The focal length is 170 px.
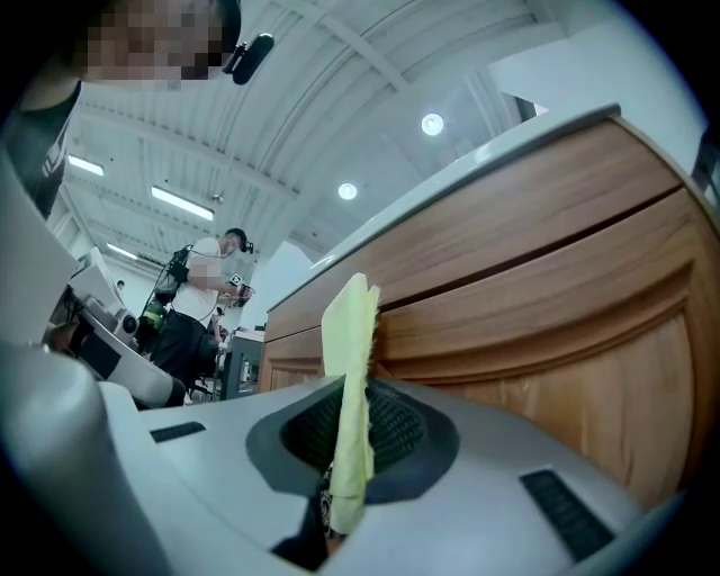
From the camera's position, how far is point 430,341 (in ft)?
0.308

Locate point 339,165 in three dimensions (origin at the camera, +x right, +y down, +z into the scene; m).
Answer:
(-0.243, -1.504, 1.752)

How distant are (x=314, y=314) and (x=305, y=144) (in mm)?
2313

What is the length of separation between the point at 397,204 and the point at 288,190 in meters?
2.601

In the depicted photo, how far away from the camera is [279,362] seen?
0.256 meters

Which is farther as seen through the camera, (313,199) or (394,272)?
(313,199)

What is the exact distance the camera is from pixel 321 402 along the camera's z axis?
0.075 meters

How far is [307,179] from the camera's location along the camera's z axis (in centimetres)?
201.3

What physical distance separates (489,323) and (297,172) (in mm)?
2590

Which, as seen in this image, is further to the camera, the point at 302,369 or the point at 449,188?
the point at 302,369

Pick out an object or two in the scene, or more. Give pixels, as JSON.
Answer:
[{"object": "cloth", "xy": [352, 383]}]

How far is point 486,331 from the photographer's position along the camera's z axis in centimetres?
7.3

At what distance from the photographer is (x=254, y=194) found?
2137 millimetres

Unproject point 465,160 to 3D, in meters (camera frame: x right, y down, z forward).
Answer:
(0.082, -0.102, 0.100)

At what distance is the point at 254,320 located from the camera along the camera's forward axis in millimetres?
2887

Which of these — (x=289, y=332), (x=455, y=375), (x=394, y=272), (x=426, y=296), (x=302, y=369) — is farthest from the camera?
(x=289, y=332)

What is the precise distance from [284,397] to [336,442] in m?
0.050

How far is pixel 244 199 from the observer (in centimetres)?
220.3
